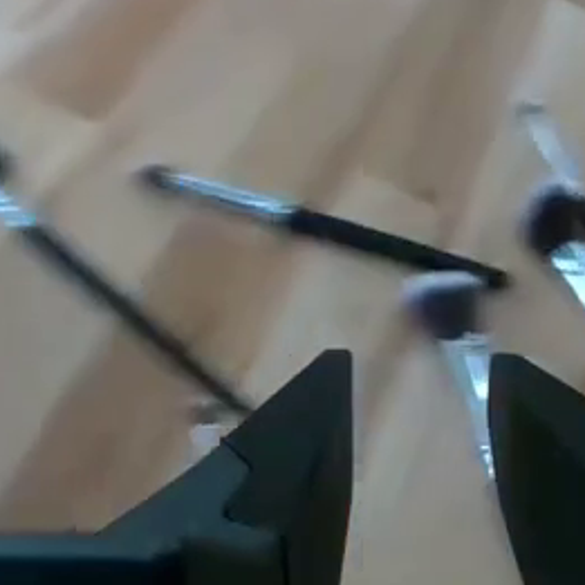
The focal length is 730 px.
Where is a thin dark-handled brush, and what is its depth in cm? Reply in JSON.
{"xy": [554, 234], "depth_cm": 26.7}
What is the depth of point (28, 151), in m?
0.238
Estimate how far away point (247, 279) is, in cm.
23.4
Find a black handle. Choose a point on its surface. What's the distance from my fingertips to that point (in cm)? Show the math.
Where the fingertips would meet: pixel (435, 393), depth ≈ 11.0 cm
Black handle: pixel (310, 223), depth ≈ 24.6 cm
Forward = object depth − fingertip depth = 24.6 − 11.0 = 13.6 cm
Right of the fingertips ≈ -3.0 cm
Down from the fingertips ≈ -3.4 cm
Straight-line distance = √(forward² + right² + down²) = √(13.6² + (-3.0)² + (-3.4)²) = 14.3 cm
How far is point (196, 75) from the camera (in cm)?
26.7
